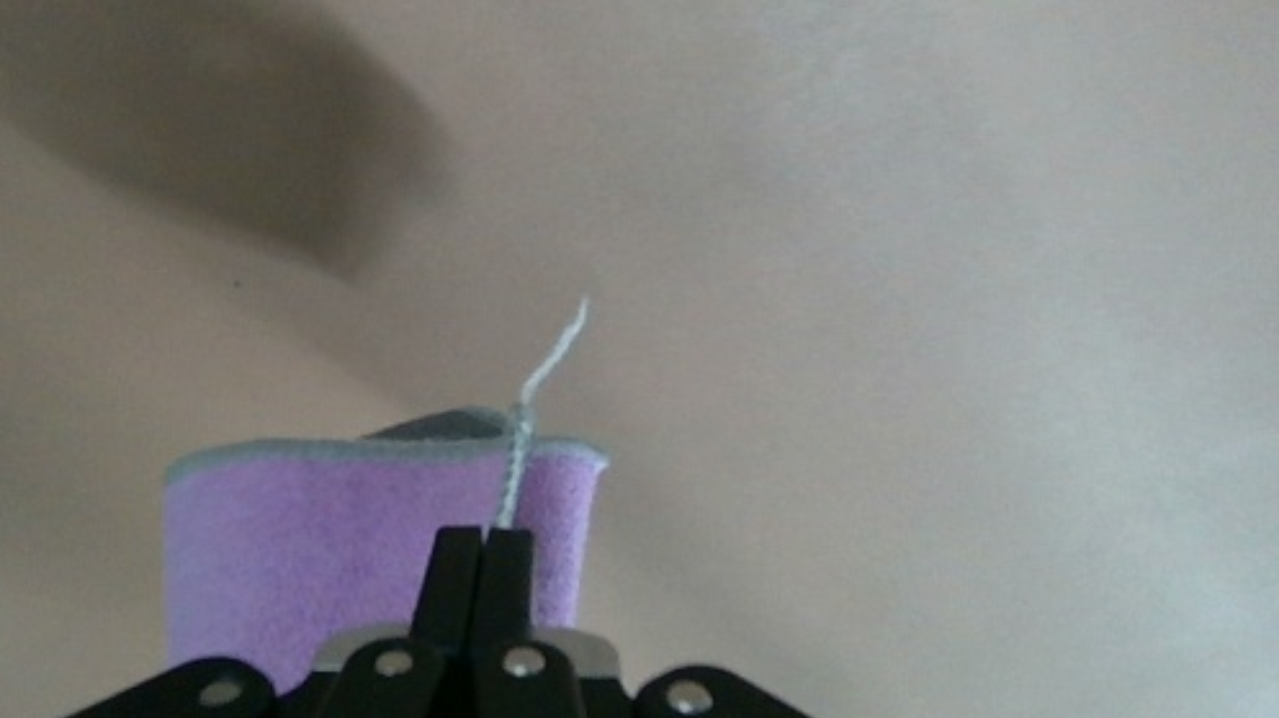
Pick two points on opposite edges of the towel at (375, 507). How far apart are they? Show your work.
True span ≈ 9.1 cm
Edge pixels: (163, 554), (605, 457)
Apparent span = √((605 - 163)² + (554 - 457)²) = 453 px
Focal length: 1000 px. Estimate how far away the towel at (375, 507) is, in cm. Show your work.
Distance from the camera = focal length · true span / apparent span = 1000 · 9.1 / 453 = 20.1 cm
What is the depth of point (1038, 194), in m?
0.355
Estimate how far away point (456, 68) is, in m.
0.306
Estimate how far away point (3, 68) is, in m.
0.293
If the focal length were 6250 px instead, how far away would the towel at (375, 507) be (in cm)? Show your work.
Distance from the camera = focal length · true span / apparent span = 6250 · 9.1 / 453 = 125.6 cm
